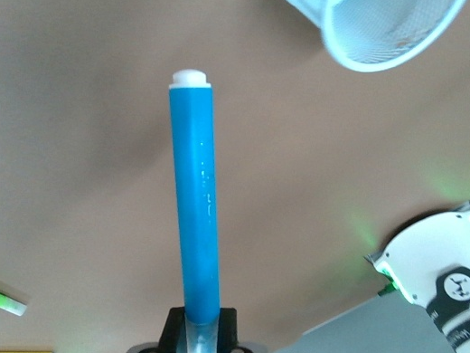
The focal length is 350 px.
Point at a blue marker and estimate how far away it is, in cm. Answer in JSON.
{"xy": [190, 90], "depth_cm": 11.9}
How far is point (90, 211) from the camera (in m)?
0.392
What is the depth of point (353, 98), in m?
0.357
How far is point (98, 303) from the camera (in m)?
0.537
